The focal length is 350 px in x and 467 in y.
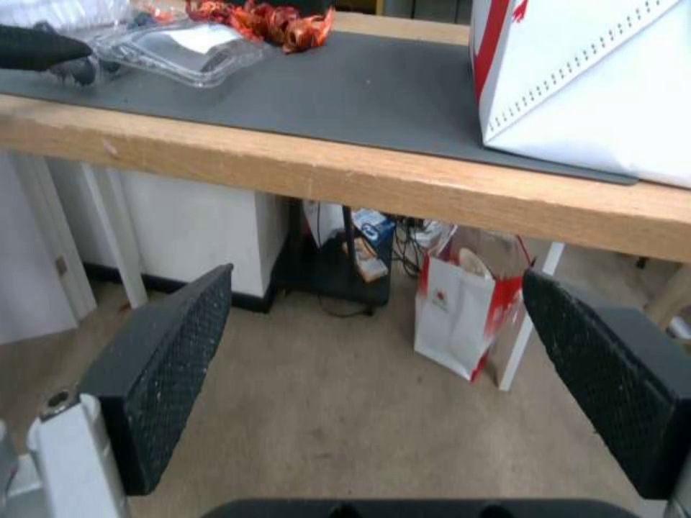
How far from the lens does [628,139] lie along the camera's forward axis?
242 mm

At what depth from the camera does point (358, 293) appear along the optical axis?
126.4cm

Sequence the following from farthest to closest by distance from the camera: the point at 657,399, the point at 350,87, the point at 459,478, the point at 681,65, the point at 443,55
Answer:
the point at 459,478, the point at 443,55, the point at 350,87, the point at 681,65, the point at 657,399

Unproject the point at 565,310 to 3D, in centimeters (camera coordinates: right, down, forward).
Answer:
(6.2, 1.0, 9.7)

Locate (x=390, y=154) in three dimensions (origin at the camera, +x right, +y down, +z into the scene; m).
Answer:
(0.034, -0.061, 0.260)

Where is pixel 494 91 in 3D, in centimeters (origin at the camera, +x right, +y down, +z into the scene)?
(10.9, -9.4, 25.1)

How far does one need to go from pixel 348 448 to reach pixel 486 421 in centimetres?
43.5

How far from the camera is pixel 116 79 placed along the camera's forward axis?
338 millimetres

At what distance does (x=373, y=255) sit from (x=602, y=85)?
1.126 m

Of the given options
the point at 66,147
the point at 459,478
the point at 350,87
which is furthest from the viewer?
the point at 459,478

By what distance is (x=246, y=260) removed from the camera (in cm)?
119.0

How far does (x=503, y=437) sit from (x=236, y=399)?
2.661 feet

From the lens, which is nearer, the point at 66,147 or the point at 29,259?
the point at 66,147

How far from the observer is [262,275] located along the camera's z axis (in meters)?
1.215

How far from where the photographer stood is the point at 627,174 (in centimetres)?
25.2

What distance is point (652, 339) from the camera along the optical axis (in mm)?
79

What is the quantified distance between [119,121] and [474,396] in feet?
3.642

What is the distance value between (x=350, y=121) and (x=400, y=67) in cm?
18.7

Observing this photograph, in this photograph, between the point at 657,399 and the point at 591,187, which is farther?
the point at 591,187

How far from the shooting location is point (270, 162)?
0.246 metres

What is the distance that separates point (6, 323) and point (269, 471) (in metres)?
0.933

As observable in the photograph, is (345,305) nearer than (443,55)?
No

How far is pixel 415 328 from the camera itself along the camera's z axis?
1168 millimetres
